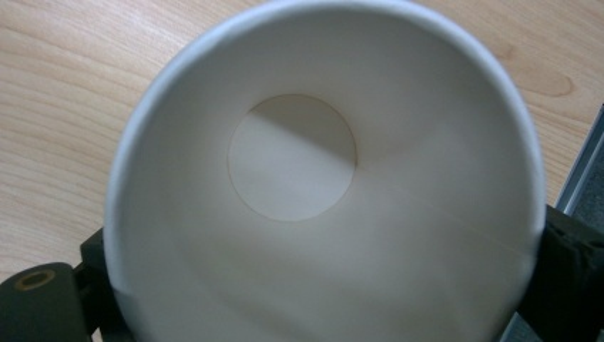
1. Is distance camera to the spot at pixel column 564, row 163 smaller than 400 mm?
yes
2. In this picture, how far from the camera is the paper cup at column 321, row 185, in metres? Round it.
0.13 m
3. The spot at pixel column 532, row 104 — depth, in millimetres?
170 mm
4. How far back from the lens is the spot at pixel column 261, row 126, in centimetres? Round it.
13 cm
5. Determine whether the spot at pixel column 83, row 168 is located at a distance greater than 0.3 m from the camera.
no
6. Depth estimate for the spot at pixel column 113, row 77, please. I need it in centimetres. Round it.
15 cm
